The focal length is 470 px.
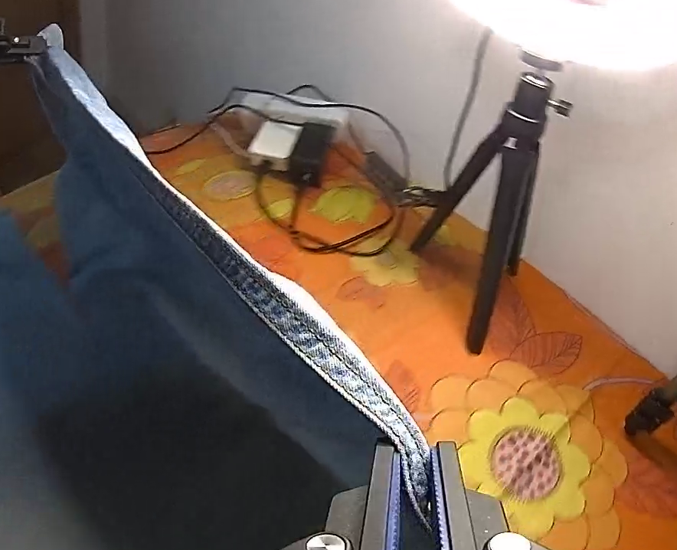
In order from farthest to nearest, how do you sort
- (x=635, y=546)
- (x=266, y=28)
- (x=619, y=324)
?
(x=266, y=28) > (x=619, y=324) > (x=635, y=546)

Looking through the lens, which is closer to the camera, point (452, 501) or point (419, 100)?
point (452, 501)

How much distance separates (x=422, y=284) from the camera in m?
0.378

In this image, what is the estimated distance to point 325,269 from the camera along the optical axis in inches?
15.17

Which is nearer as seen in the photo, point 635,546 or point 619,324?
point 635,546

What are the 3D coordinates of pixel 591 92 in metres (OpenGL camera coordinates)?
(0.208, 0.166, -0.341)

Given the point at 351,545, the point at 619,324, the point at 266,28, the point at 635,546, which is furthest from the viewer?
the point at 266,28

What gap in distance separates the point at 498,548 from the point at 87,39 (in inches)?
69.39

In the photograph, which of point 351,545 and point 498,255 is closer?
point 351,545

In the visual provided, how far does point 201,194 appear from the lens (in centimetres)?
46.2

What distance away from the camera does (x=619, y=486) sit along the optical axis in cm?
24.1

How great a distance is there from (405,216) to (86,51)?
1.464 metres

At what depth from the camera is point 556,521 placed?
22.4 cm

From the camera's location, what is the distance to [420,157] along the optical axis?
0.491 meters

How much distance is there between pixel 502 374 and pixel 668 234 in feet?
0.645

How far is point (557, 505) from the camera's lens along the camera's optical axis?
23.3cm

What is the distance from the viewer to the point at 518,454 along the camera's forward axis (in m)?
0.260

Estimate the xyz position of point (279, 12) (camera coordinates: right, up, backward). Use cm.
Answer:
(-9.3, 37.0, -58.4)

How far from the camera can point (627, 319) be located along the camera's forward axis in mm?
378

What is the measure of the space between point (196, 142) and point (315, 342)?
0.494 metres

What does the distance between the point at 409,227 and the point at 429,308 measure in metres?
0.109

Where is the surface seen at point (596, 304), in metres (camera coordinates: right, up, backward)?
(0.247, -0.022, -0.402)

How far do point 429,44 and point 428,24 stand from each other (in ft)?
0.072
